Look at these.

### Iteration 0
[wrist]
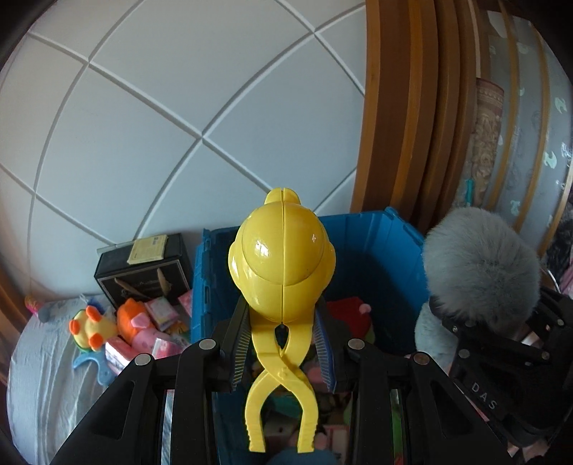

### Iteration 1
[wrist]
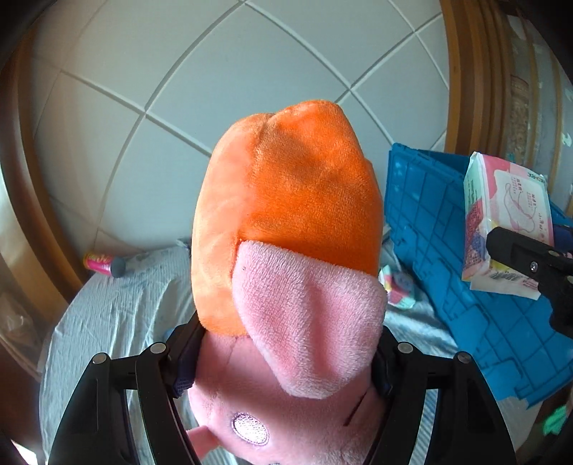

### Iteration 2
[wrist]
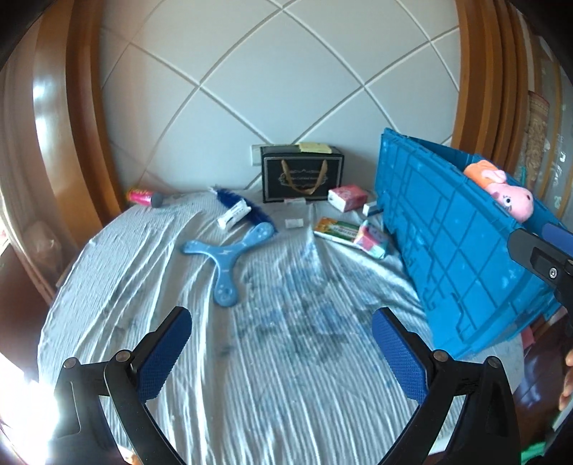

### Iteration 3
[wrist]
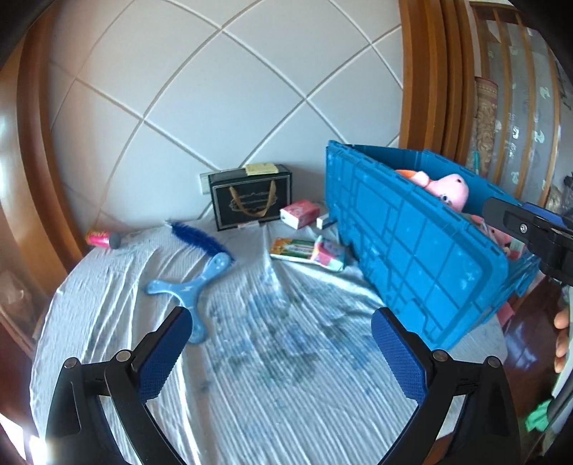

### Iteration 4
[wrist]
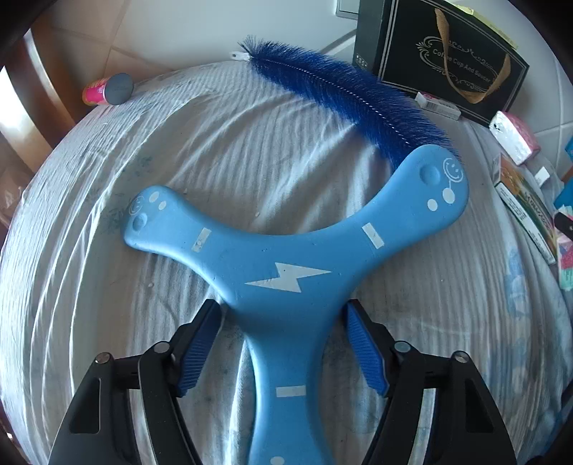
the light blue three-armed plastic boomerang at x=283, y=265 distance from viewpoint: 11.4 cm
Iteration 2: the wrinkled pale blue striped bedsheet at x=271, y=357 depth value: 34.5 cm
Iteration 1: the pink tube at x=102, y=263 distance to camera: 52.6 cm
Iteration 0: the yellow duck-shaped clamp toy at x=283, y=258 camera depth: 9.1 cm
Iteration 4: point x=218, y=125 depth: 19.7 cm
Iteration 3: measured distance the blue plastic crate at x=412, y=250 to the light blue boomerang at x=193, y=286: 48.9 cm
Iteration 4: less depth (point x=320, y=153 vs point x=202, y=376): point x=202, y=376
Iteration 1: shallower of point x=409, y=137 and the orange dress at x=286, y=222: the orange dress at x=286, y=222
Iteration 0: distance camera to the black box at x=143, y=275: 47.4 cm
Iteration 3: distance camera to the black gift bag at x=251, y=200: 72.1 cm
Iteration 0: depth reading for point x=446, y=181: 47.2 cm
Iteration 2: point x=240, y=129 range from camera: 71.8 cm
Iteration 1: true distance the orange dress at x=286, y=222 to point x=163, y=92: 60.4 cm
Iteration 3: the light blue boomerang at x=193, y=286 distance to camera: 51.8 cm
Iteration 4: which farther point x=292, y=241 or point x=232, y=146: point x=232, y=146
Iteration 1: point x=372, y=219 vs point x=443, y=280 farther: point x=443, y=280
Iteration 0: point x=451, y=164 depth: 43.7 cm
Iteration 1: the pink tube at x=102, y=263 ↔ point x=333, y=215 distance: 74.5 cm
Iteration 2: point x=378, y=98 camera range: 62.9 cm
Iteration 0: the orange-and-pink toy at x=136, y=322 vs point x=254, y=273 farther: the orange-and-pink toy at x=136, y=322
